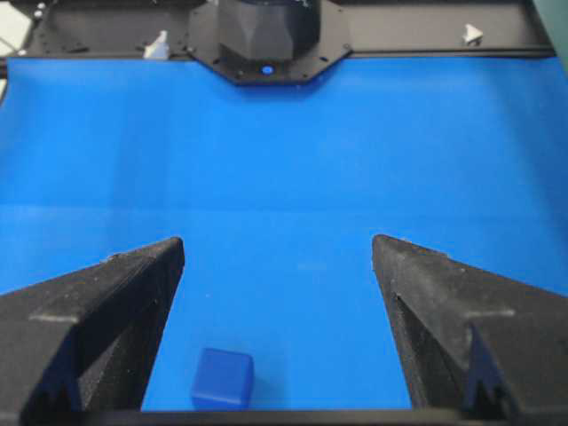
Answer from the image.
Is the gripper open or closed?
It is open.

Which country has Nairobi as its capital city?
Kenya

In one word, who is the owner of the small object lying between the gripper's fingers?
Unknown.

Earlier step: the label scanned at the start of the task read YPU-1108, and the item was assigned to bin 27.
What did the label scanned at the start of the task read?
YPU-1108

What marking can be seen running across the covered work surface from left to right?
A faint straight line, resembling a crease or seam, runs across the surface.

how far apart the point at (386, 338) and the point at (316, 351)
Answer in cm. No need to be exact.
6cm.

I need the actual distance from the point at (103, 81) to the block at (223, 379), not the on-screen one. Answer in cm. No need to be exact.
41cm.

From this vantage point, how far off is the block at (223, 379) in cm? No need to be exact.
42cm.

